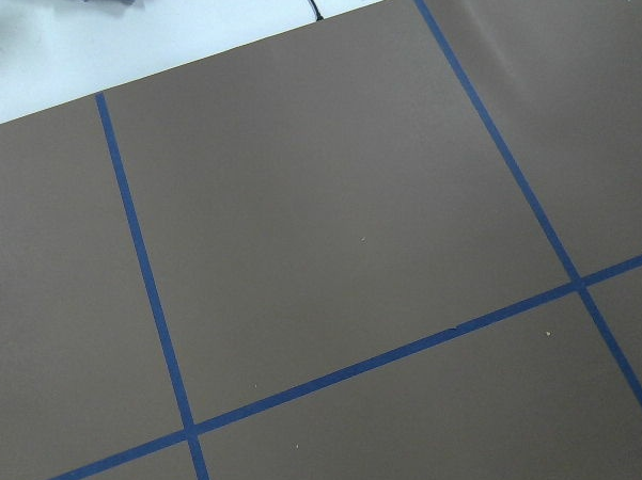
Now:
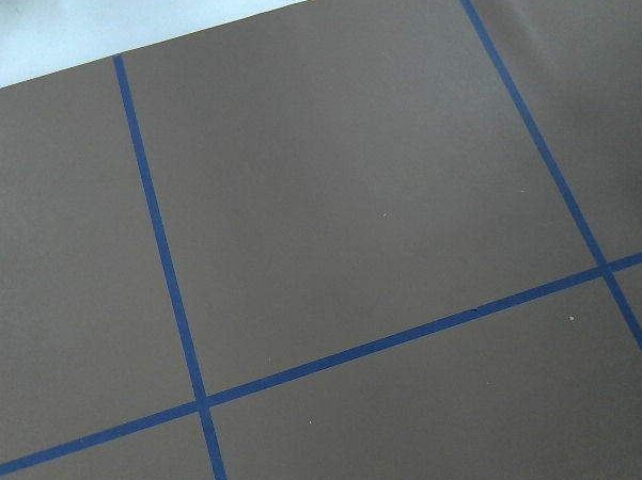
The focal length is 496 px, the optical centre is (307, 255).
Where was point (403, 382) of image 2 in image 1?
[386, 402]
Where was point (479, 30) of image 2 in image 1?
[448, 56]
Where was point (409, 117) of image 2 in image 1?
[384, 143]
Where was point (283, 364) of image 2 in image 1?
[269, 389]
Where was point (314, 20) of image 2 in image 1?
[290, 52]
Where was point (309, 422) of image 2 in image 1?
[296, 446]
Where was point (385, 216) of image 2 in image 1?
[364, 239]
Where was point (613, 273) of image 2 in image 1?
[587, 288]
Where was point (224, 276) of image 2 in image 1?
[209, 305]
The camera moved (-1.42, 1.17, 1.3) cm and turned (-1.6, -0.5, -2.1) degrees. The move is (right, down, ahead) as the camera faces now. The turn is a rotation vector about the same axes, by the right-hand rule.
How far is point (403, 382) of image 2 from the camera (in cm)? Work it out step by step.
Match in image 1: (386, 402)
Lens distortion: small
Corrected for the turn = (386, 402) rotated by (1.6, 0.5, 2.1) degrees = (385, 390)
Shift in x = 385 - 403 = -18 px
Pixels from centre = 385 - 307 = 78 px
Depth = (focal length · move right - pixels from centre · move ahead) / shift = (496 · (-1.42) - 78 · 1.3) / (-18) = (-704.32 - 101.4) / (-18) = -805.72 / (-18) = 44.8 cm
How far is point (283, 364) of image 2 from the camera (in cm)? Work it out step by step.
Match in image 1: (269, 389)
Lens distortion: small
Corrected for the turn = (269, 389) rotated by (1.6, 0.5, 2.1) degrees = (269, 373)
Shift in x = 269 - 283 = -14 px
Pixels from centre = 269 - 307 = -38 px
Depth = (focal length · move right - pixels from centre · move ahead) / shift = (496 · (-1.42) - (-38) · 1.3) / (-14) = (-704.32 - (-49.4)) / (-14) = -654.92 / (-14) = 46.8 cm
